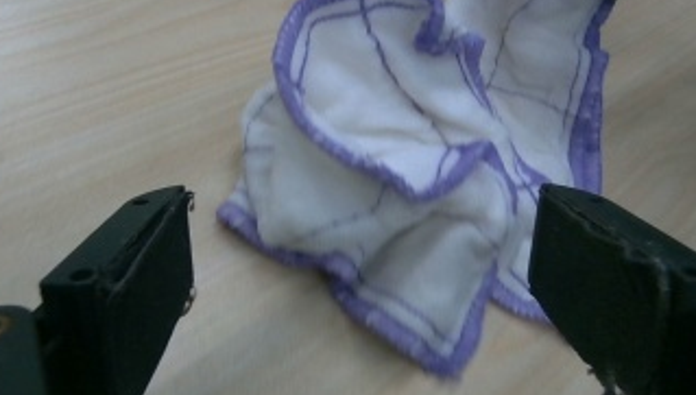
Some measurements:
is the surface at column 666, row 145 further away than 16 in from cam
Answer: No.
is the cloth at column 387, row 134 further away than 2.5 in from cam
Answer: Yes.
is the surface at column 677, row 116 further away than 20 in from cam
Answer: No.
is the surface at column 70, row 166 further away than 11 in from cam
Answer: No.
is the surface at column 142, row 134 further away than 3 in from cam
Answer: Yes.
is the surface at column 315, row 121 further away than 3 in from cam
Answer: Yes.
